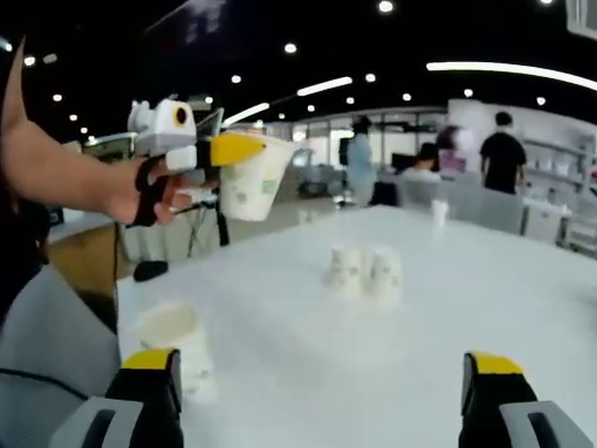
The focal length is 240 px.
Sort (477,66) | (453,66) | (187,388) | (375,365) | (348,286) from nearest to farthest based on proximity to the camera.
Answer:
(187,388) < (375,365) < (348,286) < (477,66) < (453,66)

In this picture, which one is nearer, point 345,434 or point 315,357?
point 345,434

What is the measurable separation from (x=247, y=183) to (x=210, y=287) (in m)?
0.323

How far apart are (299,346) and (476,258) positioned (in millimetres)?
548

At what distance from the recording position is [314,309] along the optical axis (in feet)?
1.267

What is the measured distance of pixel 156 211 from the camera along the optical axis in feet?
0.892

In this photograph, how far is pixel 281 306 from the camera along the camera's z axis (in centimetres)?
39.8

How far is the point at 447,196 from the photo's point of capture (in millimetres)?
981

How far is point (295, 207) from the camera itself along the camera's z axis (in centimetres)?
510.3

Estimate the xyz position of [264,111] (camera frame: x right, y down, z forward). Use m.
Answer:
(-0.916, -2.935, 5.819)

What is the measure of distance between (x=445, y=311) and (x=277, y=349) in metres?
0.284

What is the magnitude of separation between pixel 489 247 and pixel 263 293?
706 millimetres

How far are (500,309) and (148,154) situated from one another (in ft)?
1.963

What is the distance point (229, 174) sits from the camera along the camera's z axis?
0.745 feet

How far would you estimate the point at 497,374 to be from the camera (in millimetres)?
56

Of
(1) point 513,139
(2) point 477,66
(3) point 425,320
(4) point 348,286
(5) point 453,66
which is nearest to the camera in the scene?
(3) point 425,320

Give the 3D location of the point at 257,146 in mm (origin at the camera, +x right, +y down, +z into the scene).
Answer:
(-37, -68, 206)

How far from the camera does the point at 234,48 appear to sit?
2910 mm

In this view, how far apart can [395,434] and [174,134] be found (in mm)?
403

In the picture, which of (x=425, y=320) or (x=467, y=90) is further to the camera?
(x=467, y=90)

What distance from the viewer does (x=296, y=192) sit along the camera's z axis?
5.836 meters

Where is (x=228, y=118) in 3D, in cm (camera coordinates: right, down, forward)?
(-189.1, -285.4, 592.5)

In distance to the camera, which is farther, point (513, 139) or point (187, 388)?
point (513, 139)
